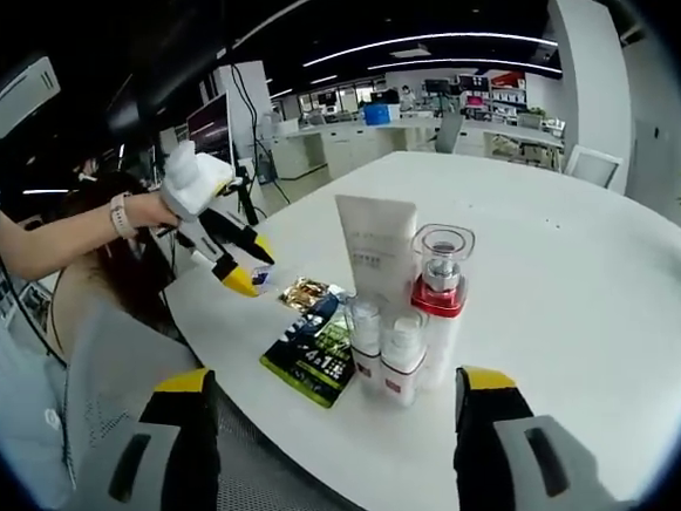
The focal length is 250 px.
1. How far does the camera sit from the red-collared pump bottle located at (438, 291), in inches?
I'd say 5.9 inches.
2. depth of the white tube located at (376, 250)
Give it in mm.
Close to 166 millimetres.
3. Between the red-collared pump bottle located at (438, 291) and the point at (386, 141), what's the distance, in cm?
approx 278.3 centimetres
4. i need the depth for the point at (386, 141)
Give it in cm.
Its depth is about 255.7 centimetres.
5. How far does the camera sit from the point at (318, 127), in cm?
320.0 centimetres from the camera.
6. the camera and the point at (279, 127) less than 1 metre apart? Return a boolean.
False
